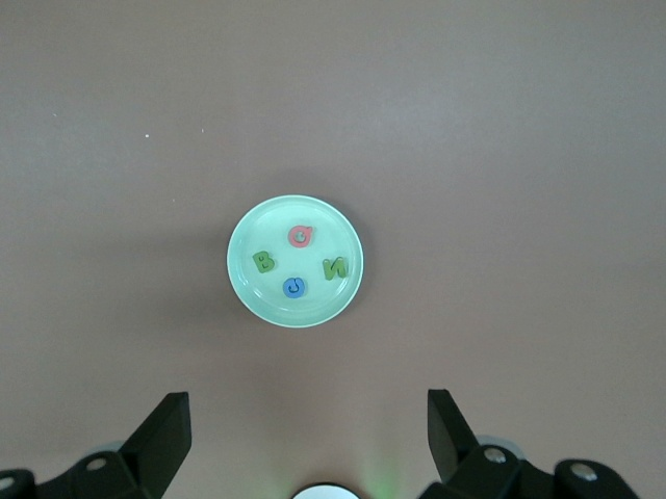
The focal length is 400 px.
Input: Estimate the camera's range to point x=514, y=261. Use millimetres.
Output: I'd estimate 604 mm.
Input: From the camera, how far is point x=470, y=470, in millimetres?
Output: Somewhere near 98 mm.
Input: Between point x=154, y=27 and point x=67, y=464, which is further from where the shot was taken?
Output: It's point x=67, y=464.
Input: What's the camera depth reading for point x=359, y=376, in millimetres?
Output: It's about 648 mm away.
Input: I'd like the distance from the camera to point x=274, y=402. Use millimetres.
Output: Close to 660 mm.
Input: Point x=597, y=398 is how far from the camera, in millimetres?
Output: It's roughly 648 mm from the lens.
